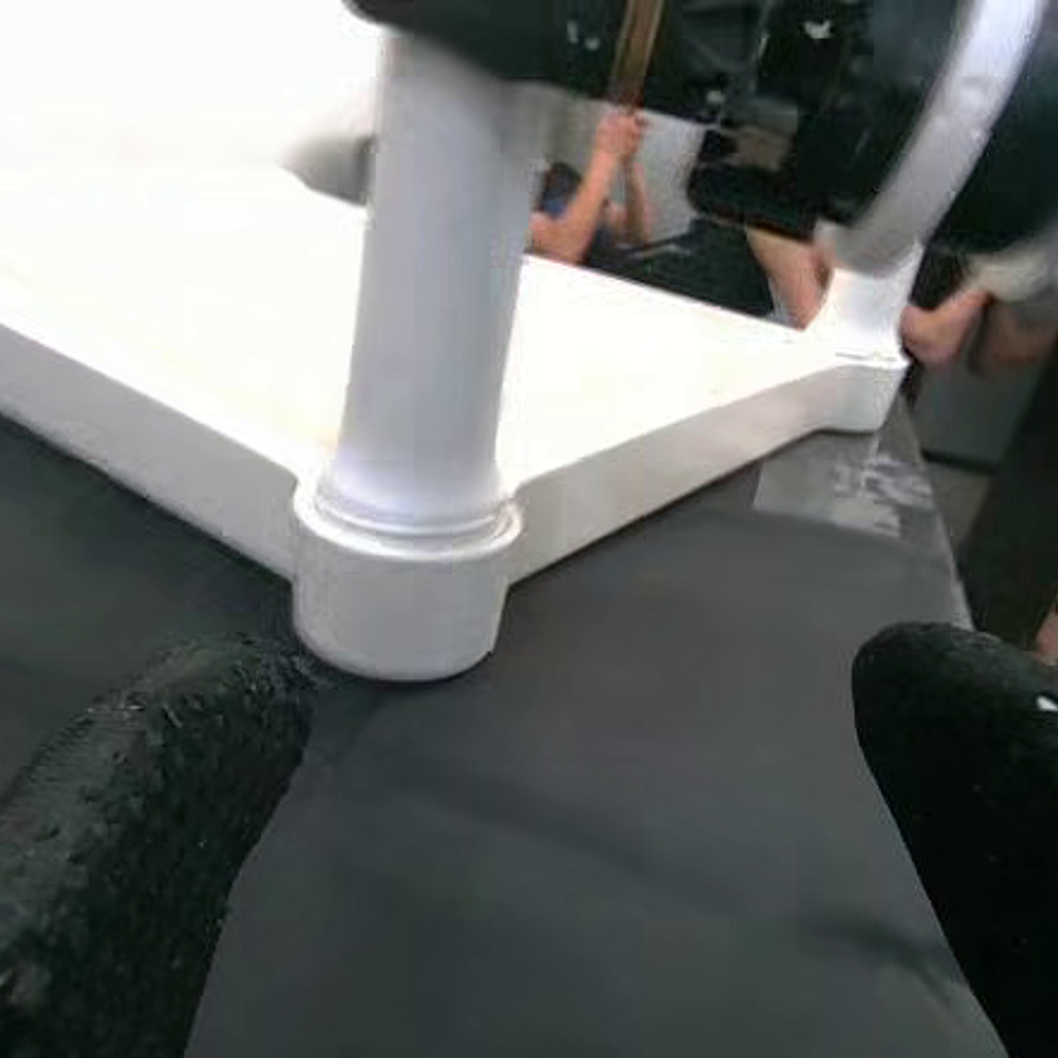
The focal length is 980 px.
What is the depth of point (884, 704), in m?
0.099
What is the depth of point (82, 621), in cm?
27.0
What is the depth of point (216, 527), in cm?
29.9
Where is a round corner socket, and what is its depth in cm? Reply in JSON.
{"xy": [398, 609], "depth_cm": 24.3}
